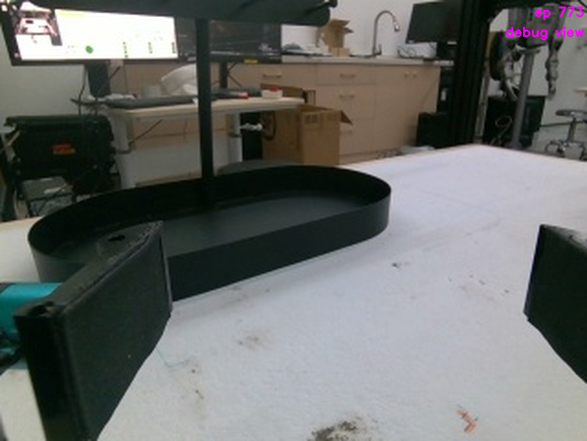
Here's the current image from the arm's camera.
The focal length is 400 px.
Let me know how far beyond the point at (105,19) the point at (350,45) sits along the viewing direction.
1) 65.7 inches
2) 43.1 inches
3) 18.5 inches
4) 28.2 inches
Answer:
1
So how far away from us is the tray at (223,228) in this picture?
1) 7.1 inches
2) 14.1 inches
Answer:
2
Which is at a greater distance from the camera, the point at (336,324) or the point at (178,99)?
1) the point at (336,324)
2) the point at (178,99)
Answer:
2
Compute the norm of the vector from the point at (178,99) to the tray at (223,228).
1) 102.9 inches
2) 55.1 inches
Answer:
2
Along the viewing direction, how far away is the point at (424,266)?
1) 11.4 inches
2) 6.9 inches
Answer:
1
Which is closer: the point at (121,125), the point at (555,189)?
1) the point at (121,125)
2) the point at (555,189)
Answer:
2
